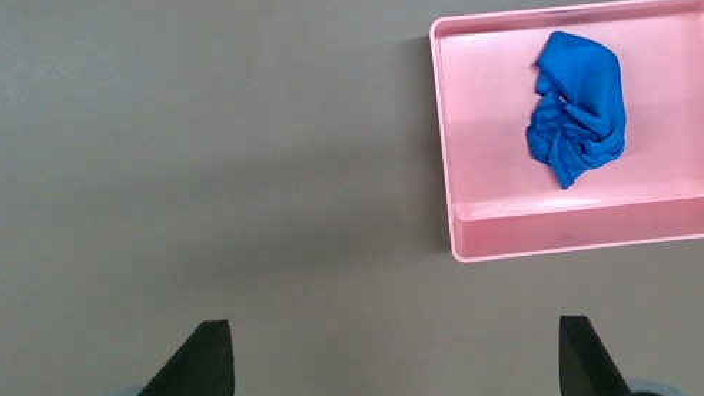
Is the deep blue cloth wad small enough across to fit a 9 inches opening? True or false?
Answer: True
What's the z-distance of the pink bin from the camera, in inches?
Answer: 25.2 inches
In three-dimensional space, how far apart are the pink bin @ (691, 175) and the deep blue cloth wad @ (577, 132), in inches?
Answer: 6.4 inches
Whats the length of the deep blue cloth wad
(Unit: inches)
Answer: 6.3 inches
